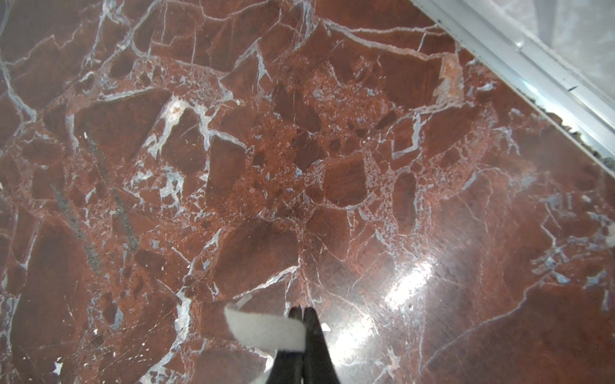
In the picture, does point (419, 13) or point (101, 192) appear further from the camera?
point (101, 192)

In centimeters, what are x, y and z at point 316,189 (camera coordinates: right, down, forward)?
(1.2, -0.2, 16.2)

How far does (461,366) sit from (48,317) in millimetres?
342

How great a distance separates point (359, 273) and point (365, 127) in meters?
0.099

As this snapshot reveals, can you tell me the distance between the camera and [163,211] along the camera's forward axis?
18.0cm

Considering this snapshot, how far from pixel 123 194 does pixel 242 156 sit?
111 millimetres

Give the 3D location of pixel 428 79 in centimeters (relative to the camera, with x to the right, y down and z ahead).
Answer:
(9.0, -7.4, 15.1)

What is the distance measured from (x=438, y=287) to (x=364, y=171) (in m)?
0.090

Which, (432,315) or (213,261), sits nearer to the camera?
(432,315)

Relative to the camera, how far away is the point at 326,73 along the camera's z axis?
0.528 feet

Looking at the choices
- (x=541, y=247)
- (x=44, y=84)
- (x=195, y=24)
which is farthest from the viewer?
(x=44, y=84)

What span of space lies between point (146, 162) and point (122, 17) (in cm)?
11.9

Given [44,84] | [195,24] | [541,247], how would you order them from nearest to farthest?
[541,247]
[195,24]
[44,84]

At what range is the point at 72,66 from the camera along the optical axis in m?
0.193

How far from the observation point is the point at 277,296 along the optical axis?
166mm

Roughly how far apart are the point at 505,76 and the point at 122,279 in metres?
0.324

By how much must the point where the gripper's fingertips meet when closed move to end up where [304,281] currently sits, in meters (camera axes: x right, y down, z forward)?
(0.004, 0.011, 0.068)

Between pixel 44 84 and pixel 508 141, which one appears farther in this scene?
pixel 44 84

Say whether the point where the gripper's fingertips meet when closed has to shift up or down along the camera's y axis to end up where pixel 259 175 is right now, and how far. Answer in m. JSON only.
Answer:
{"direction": "up", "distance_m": 0.063}

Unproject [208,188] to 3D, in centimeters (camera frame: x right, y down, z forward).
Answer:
(-7.4, -0.4, 17.4)

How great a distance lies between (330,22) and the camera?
0.161 meters

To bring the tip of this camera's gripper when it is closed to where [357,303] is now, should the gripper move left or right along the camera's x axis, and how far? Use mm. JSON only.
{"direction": "right", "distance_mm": 43}

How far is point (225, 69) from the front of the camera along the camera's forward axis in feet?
0.565

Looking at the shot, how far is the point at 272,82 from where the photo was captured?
6.57 inches

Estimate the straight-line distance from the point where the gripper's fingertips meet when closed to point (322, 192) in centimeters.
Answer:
8.6

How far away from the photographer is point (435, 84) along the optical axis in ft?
0.493

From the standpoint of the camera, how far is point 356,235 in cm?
15.7
